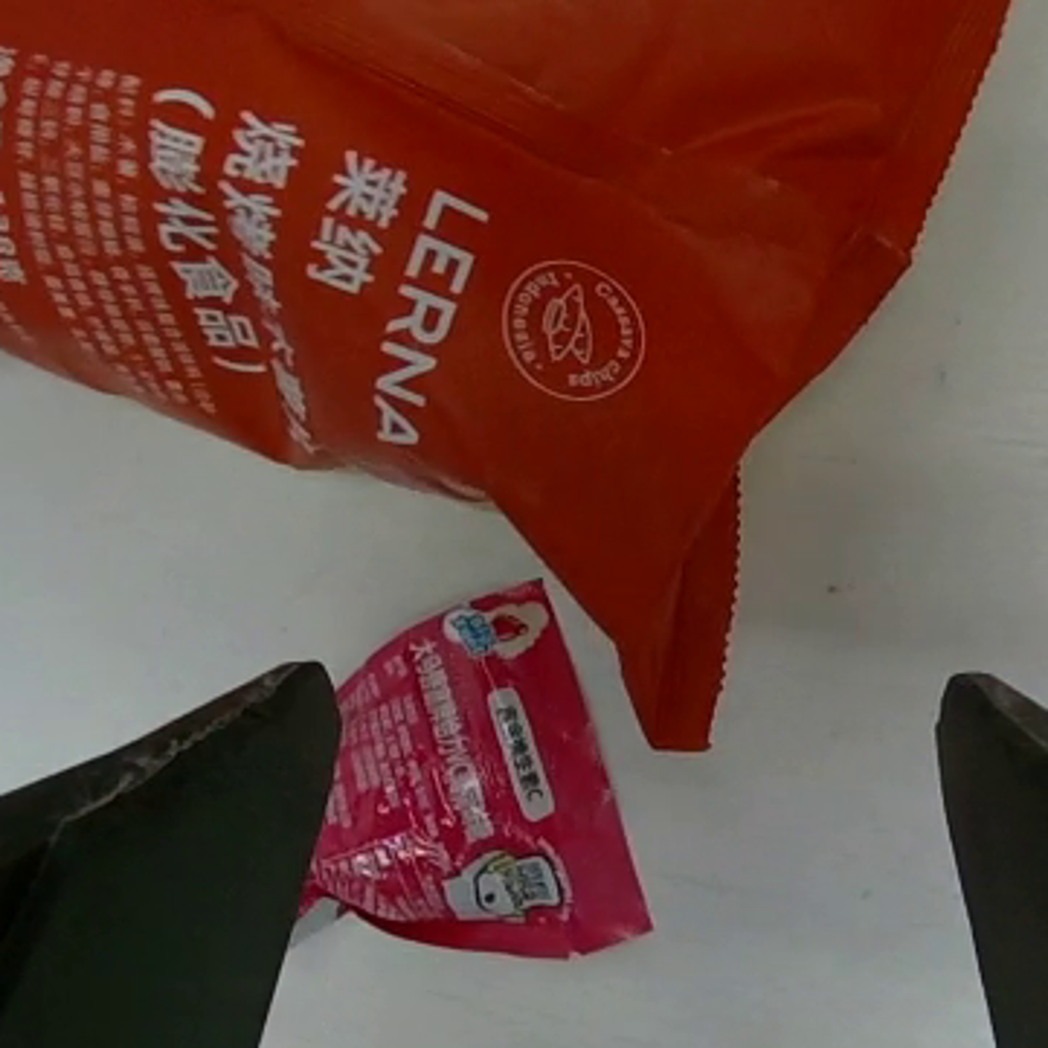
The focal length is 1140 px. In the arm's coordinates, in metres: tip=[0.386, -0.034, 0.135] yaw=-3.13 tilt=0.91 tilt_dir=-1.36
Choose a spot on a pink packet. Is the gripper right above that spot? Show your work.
Pink packet: pixel (471, 834)
Where the gripper would land: (784, 642)
Offset right in the picture: about -0.072 m
Offset up in the picture: about -0.045 m
Picture right, in the arm's axes = (cos(yaw), sin(yaw)) = (cos(-3.13), sin(-3.13)) = (-1.000, -0.012)
Picture up, in the arm's axes = (-sin(yaw), cos(yaw)) = (0.012, -1.000)
Move = offset right * picture right + offset up * picture up = -0.072 * (-1.000, -0.012) + (-0.045) * (0.012, -1.000) = (0.071, 0.046) m
Target = tip + move = (0.386, -0.034) + (0.071, 0.046) = (0.457, 0.012) m
Distance to move = sqrt(0.071^2 + 0.046^2) = 0.085 m
Lined up (within 0.02 m)? 0.085 >= 0.02, so no
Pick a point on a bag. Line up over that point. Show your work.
Bag: pixel (483, 181)
Where the gripper would land: (784, 642)
Offset right in the picture: about -0.040 m
Offset up in the picture: about 0.085 m
Picture right, in the arm's axes = (cos(yaw), sin(yaw)) = (cos(-3.13), sin(-3.13)) = (-1.000, -0.012)
Picture up, in the arm's axes = (-sin(yaw), cos(yaw)) = (0.012, -1.000)
Move = offset right * picture right + offset up * picture up = -0.040 * (-1.000, -0.012) + 0.085 * (0.012, -1.000) = (0.041, -0.085) m
Target = tip + move = (0.386, -0.034) + (0.041, -0.085) = (0.427, -0.119) m
Distance to move = sqrt(0.041^2 + (-0.085)^2) = 0.094 m
Lined up to begin with (within 0.02 m)? 0.094 >= 0.02, so no
